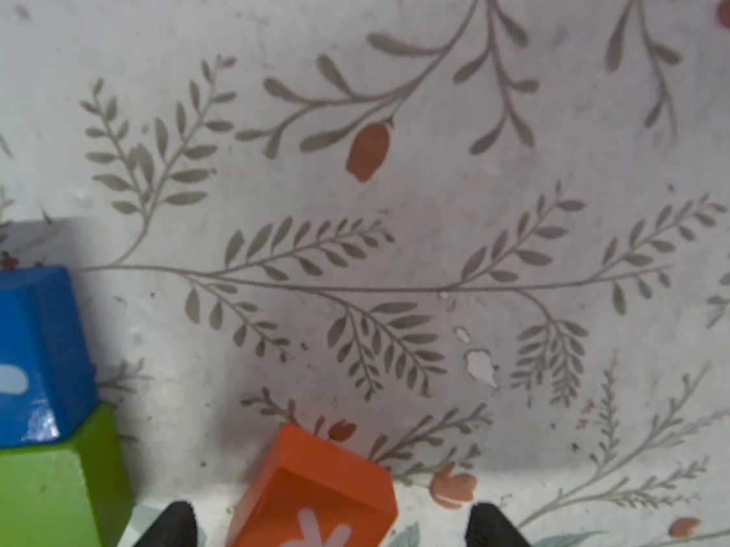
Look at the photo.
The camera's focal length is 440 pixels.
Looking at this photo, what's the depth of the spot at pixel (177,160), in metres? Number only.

0.085

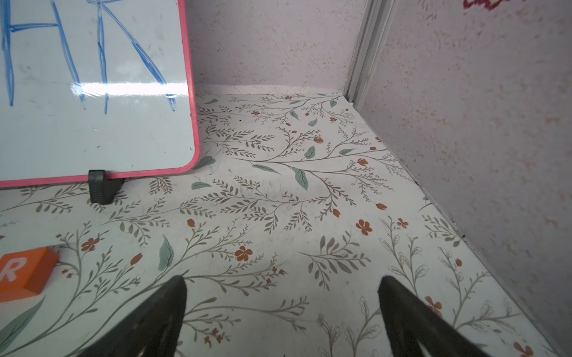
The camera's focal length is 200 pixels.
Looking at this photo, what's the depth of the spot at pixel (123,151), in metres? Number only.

0.209

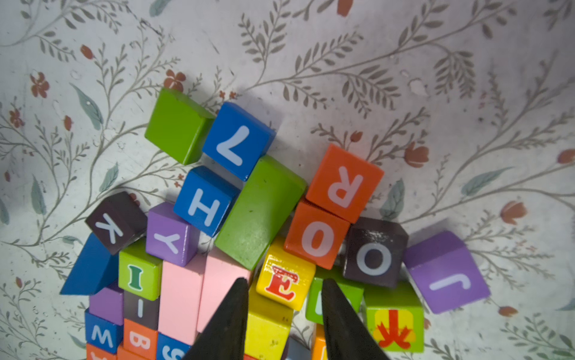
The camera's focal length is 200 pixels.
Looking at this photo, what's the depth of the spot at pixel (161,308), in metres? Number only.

0.143

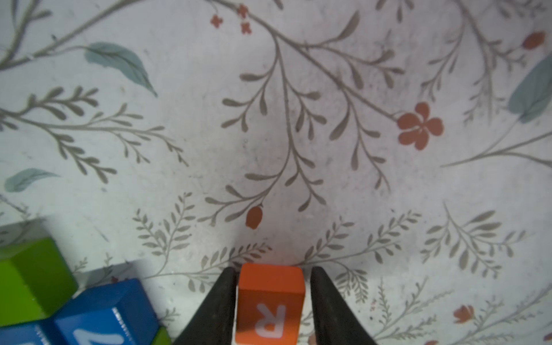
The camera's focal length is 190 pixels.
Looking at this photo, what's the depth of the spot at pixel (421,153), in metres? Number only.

0.084

